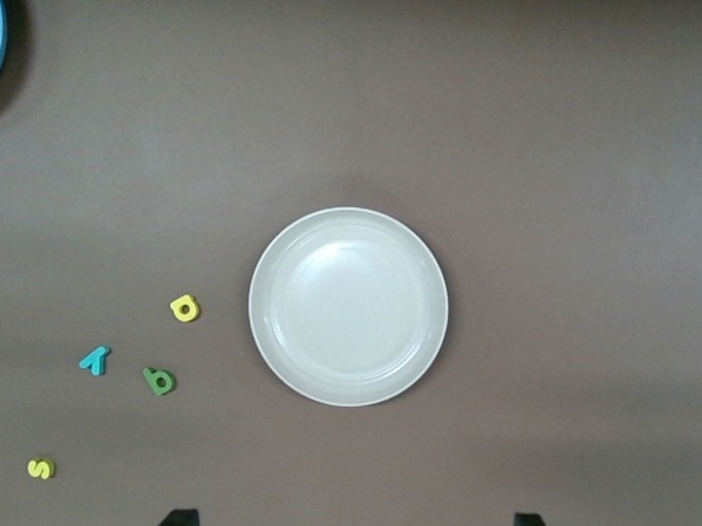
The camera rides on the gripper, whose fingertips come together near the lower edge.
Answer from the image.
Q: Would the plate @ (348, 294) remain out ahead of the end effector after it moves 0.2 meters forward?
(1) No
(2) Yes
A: (2) Yes
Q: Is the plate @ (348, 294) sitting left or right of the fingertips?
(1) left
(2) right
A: (1) left
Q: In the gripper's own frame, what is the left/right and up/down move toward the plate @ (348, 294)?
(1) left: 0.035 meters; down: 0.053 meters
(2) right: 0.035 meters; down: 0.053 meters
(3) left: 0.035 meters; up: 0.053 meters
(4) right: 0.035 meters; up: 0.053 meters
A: (3) left: 0.035 meters; up: 0.053 meters
